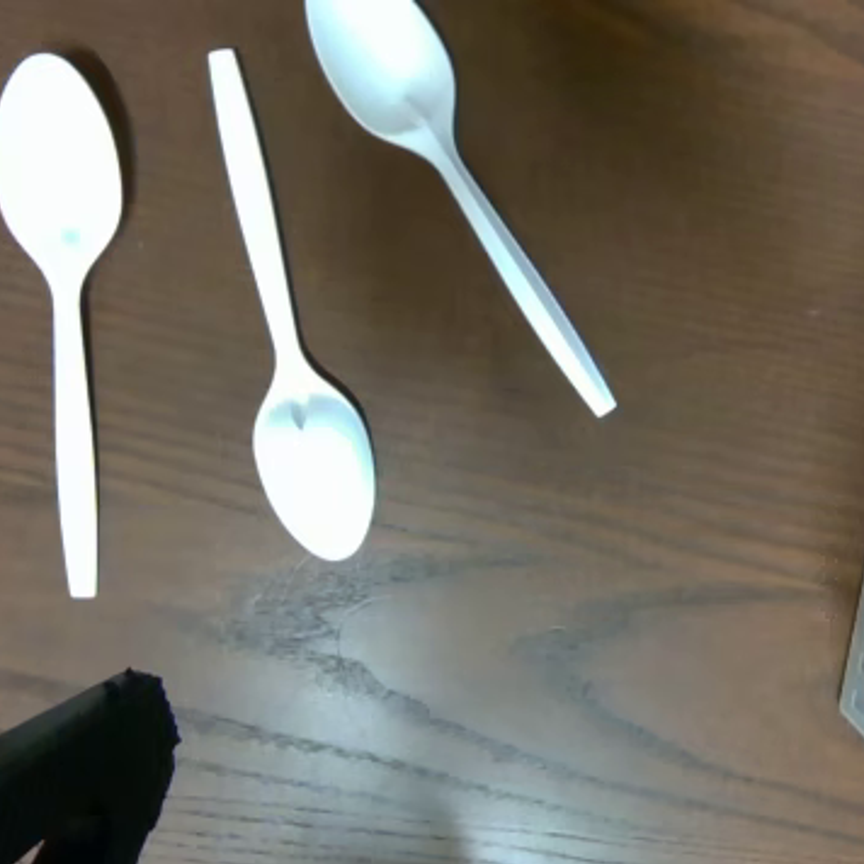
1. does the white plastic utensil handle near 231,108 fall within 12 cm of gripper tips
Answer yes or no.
No.
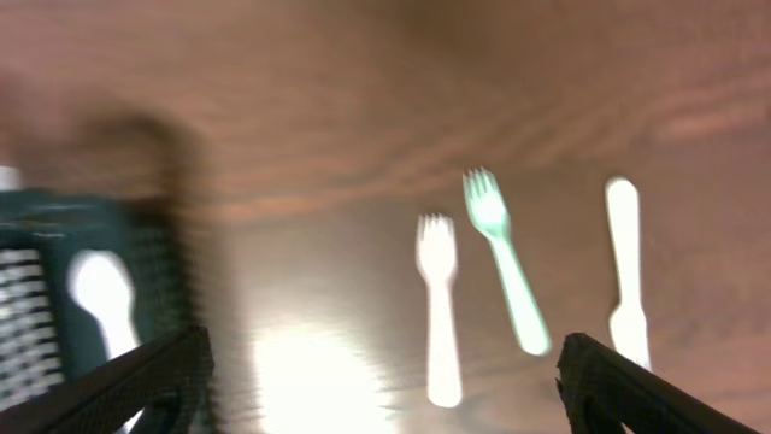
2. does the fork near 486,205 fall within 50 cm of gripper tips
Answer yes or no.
Yes.
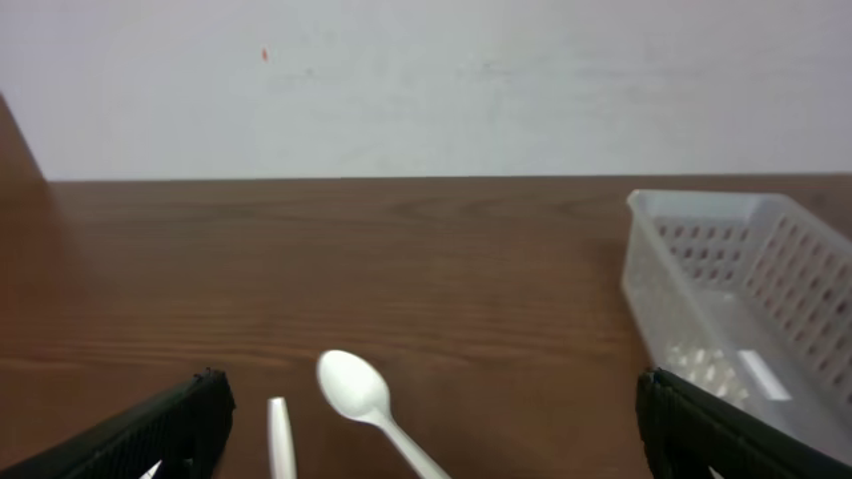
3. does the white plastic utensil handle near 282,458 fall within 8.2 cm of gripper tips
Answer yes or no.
No.
